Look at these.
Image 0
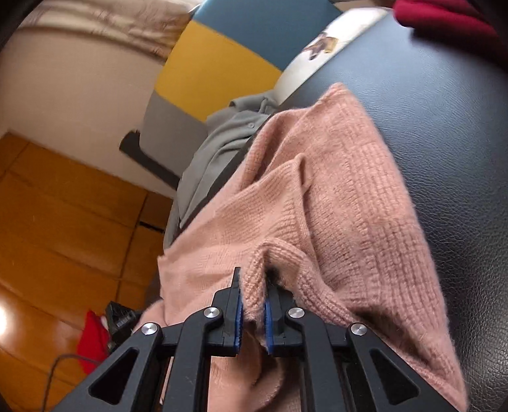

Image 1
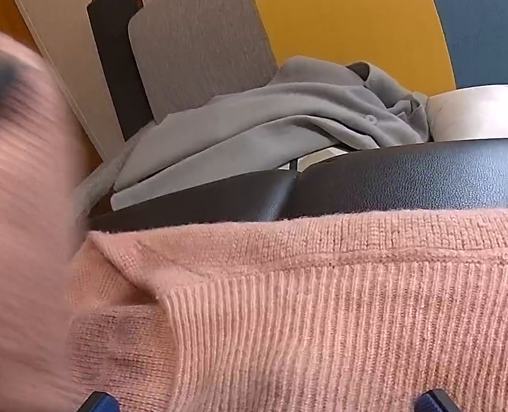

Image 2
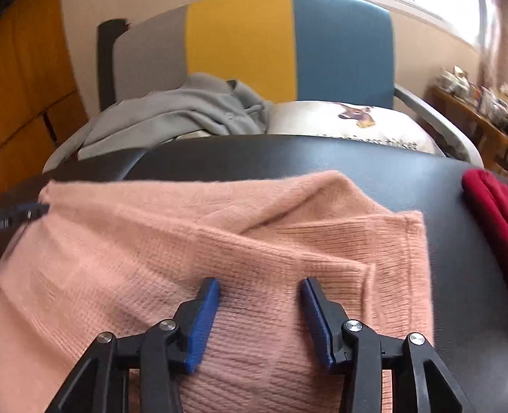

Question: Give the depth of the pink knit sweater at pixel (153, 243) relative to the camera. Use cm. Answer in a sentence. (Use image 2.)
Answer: The camera is 12cm from the pink knit sweater at pixel (153, 243).

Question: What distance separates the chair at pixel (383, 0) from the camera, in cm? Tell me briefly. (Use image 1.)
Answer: Somewhere near 63cm.

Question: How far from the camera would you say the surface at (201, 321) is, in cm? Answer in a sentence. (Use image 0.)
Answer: I'd estimate 7cm.

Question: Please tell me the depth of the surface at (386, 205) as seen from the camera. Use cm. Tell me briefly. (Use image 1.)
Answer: Estimated at 23cm.

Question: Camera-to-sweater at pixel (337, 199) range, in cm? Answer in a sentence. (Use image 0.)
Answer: I'd estimate 12cm.

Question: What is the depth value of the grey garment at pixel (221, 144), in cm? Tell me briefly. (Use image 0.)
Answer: Looks like 69cm.

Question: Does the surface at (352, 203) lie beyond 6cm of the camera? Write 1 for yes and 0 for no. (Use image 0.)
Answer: 1

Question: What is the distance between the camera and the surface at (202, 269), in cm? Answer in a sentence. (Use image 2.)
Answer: The depth is 11cm.

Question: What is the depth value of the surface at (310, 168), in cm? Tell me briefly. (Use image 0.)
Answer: Maybe 14cm.

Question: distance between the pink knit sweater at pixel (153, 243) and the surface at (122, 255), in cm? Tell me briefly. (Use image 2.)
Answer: ~3cm

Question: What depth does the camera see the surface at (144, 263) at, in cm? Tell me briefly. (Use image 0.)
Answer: 112cm, roughly.

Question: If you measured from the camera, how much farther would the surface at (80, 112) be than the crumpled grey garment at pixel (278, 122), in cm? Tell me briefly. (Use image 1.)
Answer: by 68cm

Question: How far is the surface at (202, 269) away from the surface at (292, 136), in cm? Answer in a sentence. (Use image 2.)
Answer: That's roughly 22cm.

